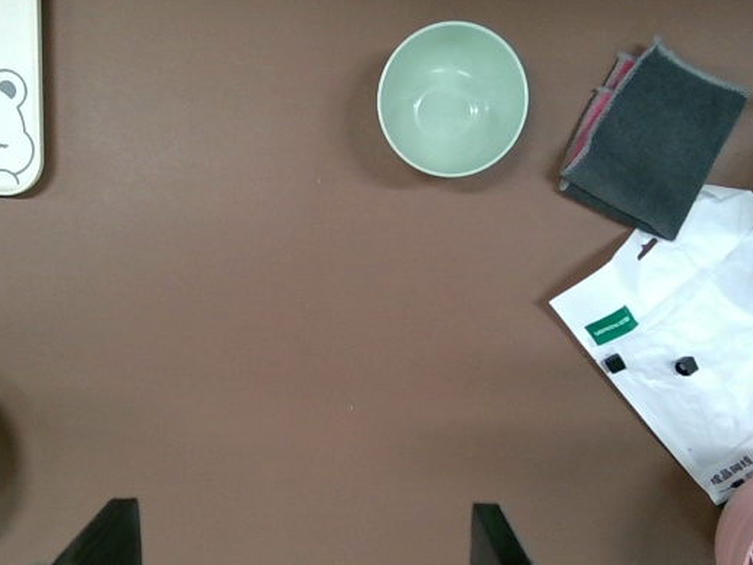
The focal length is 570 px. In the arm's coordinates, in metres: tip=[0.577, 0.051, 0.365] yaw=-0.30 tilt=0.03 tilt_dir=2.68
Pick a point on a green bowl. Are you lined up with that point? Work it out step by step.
Green bowl: pixel (452, 98)
Going straight down, the gripper lands at: (345, 331)
Error right in the picture ≈ 0.095 m
Error up in the picture ≈ 0.206 m
Picture right, in the arm's axes = (cos(yaw), sin(yaw)) = (cos(-0.30), sin(-0.30)) = (0.955, -0.296)
Picture up, in the arm's axes = (-sin(yaw), cos(yaw)) = (0.296, 0.955)
Move = error right × picture right + error up × picture up = 0.095 × (0.955, -0.296) + 0.206 × (0.296, 0.955) = (0.152, 0.169) m
Goal = tip + move = (0.577, 0.051) + (0.152, 0.169) = (0.729, 0.220) m
Length of the move = √(0.152² + 0.169²) = 0.227 m
Lined up (within 0.02 m)? 0.227 ≥ 0.02, so no
